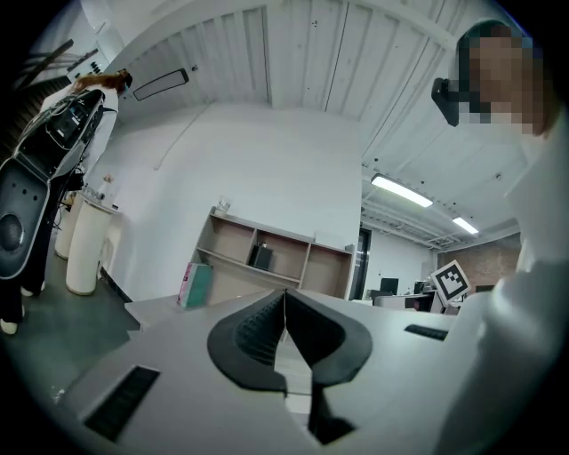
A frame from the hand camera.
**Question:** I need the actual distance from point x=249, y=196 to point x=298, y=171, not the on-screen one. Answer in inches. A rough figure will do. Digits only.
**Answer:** 17

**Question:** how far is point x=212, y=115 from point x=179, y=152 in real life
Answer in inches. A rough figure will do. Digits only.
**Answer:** 27

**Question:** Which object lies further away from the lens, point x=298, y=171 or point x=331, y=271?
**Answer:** point x=298, y=171

